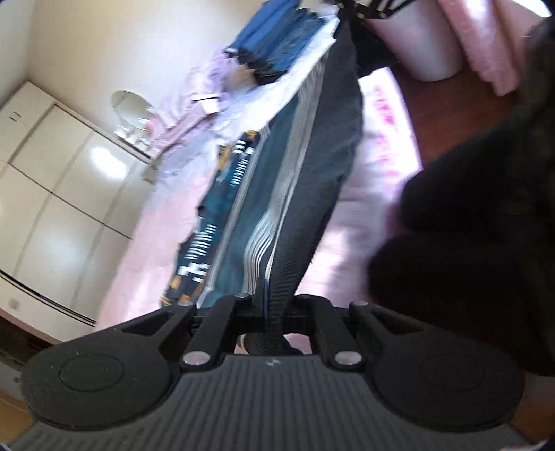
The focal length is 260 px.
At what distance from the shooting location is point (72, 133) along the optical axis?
172.4cm

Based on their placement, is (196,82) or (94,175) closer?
(196,82)

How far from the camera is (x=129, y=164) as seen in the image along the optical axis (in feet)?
6.803

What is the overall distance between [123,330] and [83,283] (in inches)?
83.80

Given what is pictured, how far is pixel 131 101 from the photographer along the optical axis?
178.8 cm

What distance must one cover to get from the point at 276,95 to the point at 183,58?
1316 millimetres

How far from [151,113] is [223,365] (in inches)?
93.30

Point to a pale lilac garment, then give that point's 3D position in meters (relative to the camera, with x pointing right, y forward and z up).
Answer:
[198,101], at (-0.369, 1.113, 0.600)

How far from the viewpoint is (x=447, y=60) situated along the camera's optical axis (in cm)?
79.9

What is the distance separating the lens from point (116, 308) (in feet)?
3.240

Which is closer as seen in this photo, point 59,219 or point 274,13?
point 274,13

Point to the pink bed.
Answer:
(146,243)

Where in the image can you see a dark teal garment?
(264, 194)

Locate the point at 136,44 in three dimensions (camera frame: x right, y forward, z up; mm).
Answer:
(-1027, 1365, 1341)

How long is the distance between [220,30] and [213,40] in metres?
0.087

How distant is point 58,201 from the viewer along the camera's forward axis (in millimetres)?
1566

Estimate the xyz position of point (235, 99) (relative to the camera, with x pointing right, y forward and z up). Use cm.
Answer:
(-17.9, 108.1, 57.8)

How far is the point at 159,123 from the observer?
1387 mm

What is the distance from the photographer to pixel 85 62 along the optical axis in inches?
55.69

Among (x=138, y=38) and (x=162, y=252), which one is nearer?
(x=162, y=252)
